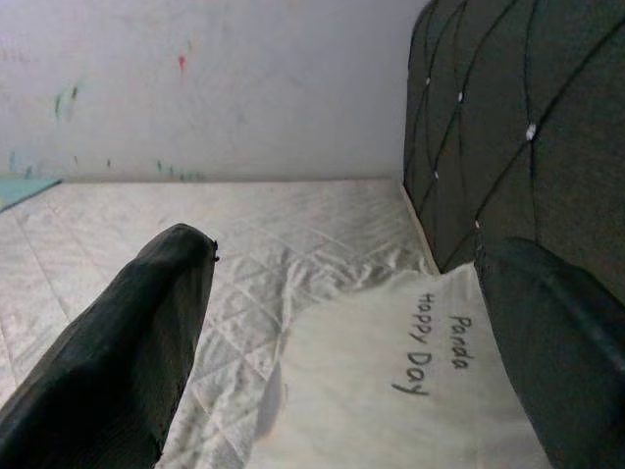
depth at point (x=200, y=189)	51.1 in
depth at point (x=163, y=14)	46.1 in
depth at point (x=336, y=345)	17.7 in
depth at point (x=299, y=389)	16.3 in
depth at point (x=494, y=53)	21.2 in
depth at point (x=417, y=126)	40.8 in
